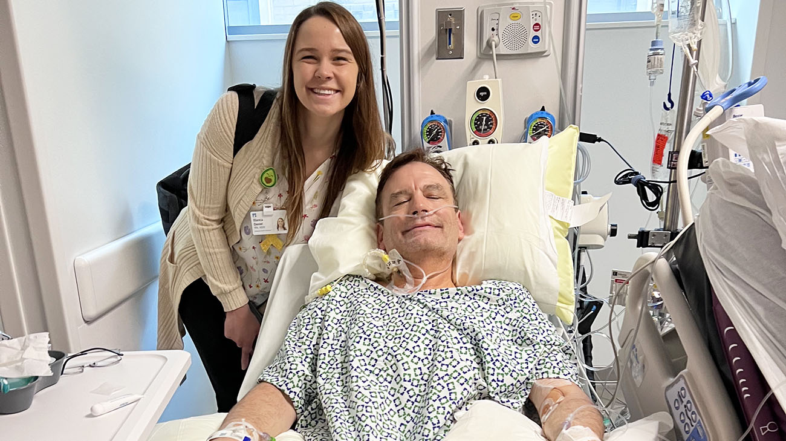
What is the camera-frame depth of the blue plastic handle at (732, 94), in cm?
132.2
